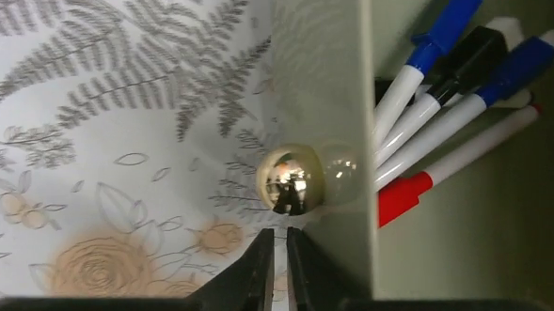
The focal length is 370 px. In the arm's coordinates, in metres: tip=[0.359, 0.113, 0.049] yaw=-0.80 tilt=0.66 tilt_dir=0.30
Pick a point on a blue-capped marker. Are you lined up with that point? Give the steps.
Blue-capped marker: at (532, 57)
Spot straight below the gripper: (256, 208)
Error right in the picture ≈ 0.099 m
Error up in the picture ≈ 0.070 m
Picture right, in the arm's axes = (cos(yaw), sin(yaw)) = (cos(-0.80), sin(-0.80)) = (0.697, -0.717)
Picture up, in the arm's axes = (-sin(yaw), cos(yaw)) = (0.717, 0.697)
Move = error right · picture right + error up · picture up = 0.099 · (0.697, -0.717) + 0.070 · (0.717, 0.697) = (0.119, -0.022) m
New position = tip + move = (0.359, 0.113) + (0.119, -0.022) = (0.478, 0.091) m
Distance to move = √(0.119² + (-0.022)²) = 0.121 m
Lined up (within 0.02 m)? 0.121 ≥ 0.02, so no
